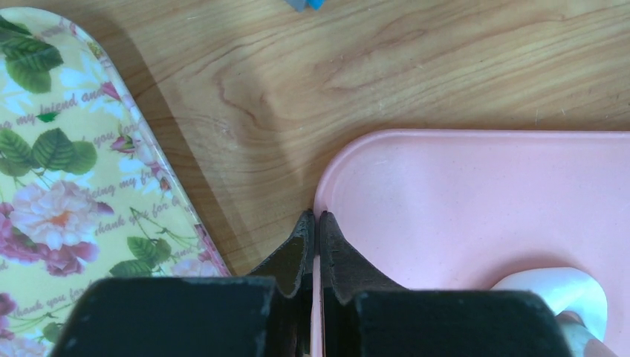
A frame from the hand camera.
In the photo, the soft white dough crescent at (567,288) is found to the right of the gripper.
In camera coordinates, the soft white dough crescent at (567,288) has a depth of seven inches.
